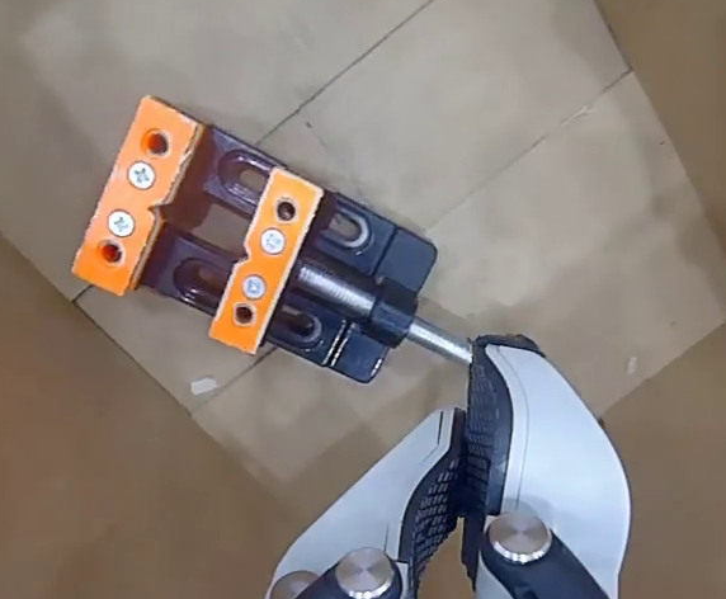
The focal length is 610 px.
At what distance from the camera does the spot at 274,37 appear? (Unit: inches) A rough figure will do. 9 inches
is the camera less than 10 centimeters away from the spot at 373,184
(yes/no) no
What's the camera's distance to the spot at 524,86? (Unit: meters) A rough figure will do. 0.24 meters
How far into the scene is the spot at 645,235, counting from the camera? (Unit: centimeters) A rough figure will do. 25 centimeters
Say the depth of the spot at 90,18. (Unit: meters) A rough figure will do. 0.23 meters
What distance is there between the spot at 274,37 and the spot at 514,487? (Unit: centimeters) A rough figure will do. 19 centimeters
